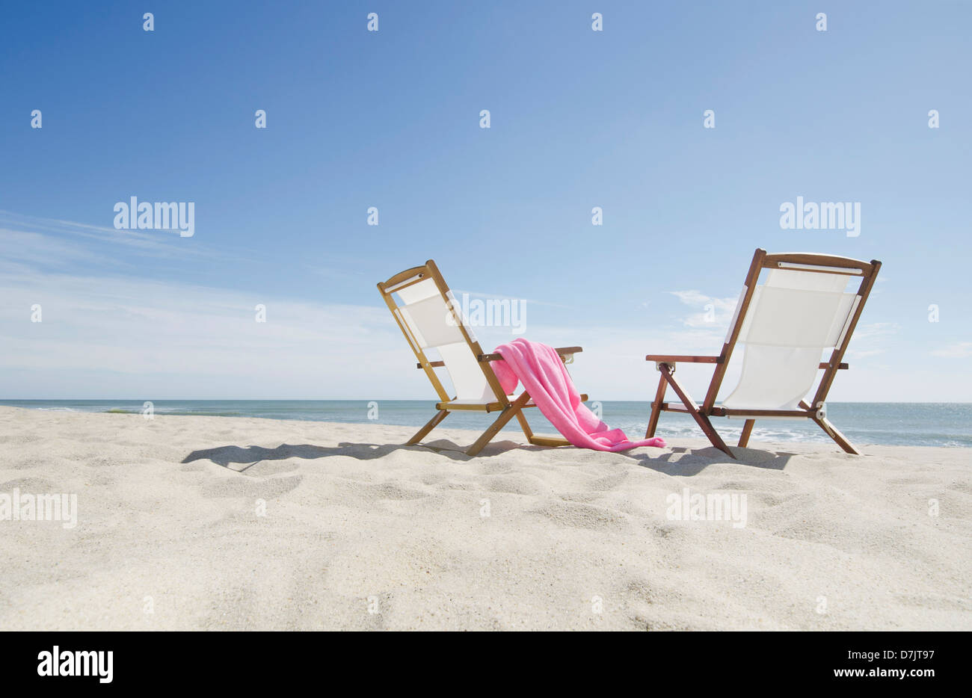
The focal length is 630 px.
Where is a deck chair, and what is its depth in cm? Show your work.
Pixel: (777, 344)
Edges: (651, 436), (871, 261)
Size in pixels = sqrt((871 - 651)**2 + (436 - 261)**2) = 281 px
Physical size ~ 120.3 cm
Distance from the camera = focal length * physical size / size in pixels = 630 * 120.3 / 281 = 269.7 cm
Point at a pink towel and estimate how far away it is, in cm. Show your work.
Pixel: (558, 396)
Edges: (499, 345), (624, 450)
Size in pixels = sqrt((624 - 499)**2 + (450 - 345)**2) = 163 px
Physical size ~ 75.5 cm
Distance from the camera = focal length * physical size / size in pixels = 630 * 75.5 / 163 = 291.8 cm
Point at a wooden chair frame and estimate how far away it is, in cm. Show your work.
Pixel: (730, 344)
Edges: (647, 438), (875, 261)
Size in pixels = sqrt((875 - 647)**2 + (438 - 261)**2) = 289 px
Physical size ~ 123.8 cm
Distance from the camera = focal length * physical size / size in pixels = 630 * 123.8 / 289 = 269.9 cm
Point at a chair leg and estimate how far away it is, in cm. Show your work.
Pixel: (695, 411)
Edges: (659, 365), (733, 459)
Size in pixels = sqrt((733 - 659)**2 + (459 - 365)**2) = 120 px
Physical size ~ 51.5 cm
Distance from the camera = focal length * physical size / size in pixels = 630 * 51.5 / 120 = 270.4 cm
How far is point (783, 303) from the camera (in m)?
2.641
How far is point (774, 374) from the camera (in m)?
2.753
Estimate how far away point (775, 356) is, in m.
2.736
